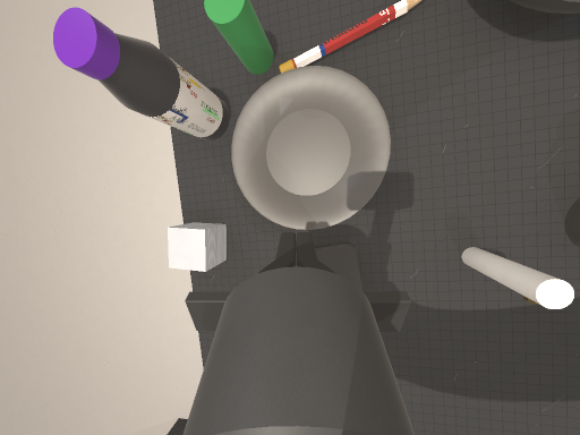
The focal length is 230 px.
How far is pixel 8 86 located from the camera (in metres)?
1.50

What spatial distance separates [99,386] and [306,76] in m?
2.34

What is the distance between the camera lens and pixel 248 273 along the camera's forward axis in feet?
0.83

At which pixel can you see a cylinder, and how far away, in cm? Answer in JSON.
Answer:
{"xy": [521, 279], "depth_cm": 14.0}

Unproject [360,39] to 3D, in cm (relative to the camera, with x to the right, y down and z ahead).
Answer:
(6.5, -16.4, 20.8)

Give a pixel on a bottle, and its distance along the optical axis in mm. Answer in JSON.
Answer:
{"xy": [138, 75], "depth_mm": 142}

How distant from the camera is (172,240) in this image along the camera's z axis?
22.3cm

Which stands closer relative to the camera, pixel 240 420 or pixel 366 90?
pixel 240 420

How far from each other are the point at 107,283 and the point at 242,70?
1.79 metres

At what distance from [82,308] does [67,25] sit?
2.07 m

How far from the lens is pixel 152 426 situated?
1.51 m

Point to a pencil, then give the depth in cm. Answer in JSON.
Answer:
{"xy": [350, 34], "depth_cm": 20.0}

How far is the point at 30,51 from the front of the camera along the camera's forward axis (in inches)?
56.53

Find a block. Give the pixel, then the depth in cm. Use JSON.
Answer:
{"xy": [196, 246], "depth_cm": 21.8}

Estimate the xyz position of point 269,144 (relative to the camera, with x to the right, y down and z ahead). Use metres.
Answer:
(-0.021, -0.075, 0.232)

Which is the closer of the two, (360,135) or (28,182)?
(360,135)

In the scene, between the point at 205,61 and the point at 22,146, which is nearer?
the point at 205,61

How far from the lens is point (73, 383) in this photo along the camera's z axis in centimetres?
163.7

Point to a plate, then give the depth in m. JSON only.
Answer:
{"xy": [310, 147], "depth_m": 0.223}

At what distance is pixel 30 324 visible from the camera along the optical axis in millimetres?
1676

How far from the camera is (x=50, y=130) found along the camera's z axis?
146.1cm

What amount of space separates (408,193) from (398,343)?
5.92 inches
